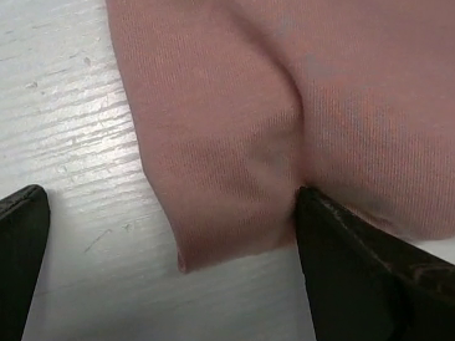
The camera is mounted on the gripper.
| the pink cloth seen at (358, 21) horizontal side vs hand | right |
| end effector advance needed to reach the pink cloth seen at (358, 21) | 4.3 cm |
